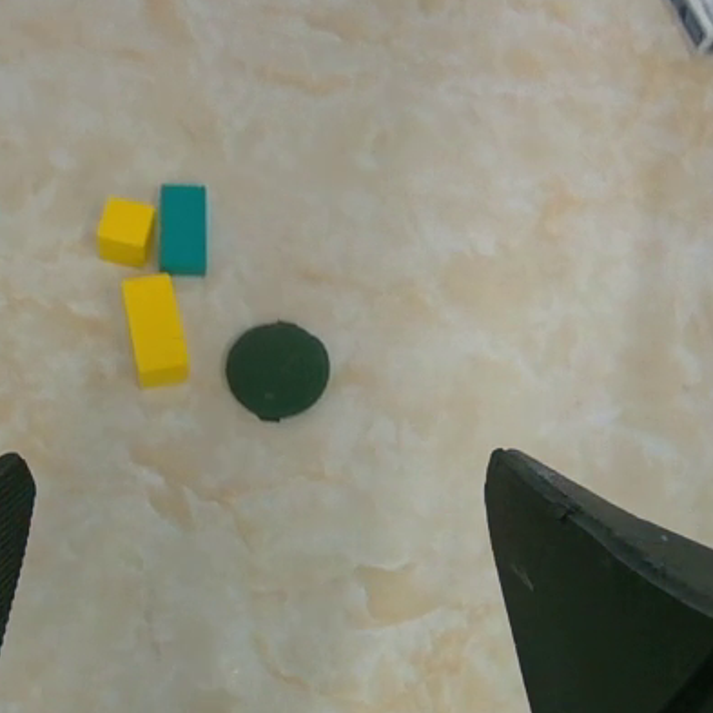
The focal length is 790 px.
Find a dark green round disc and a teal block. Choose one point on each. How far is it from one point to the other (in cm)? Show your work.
Dark green round disc: at (278, 369), depth: about 40.0 cm
Teal block: at (182, 231), depth: about 41.7 cm
Gap in the image plane: about 8.9 cm
Depth gap = 41.7 - 40.0 = 1.7 cm
Straight-line distance = sqrt(gap in the image plane^2 + depth gap^2) = sqrt(8.9^2 + 1.7^2) = 9.1 cm
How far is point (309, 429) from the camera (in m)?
0.398
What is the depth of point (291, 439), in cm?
39.5
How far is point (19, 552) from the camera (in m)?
0.142
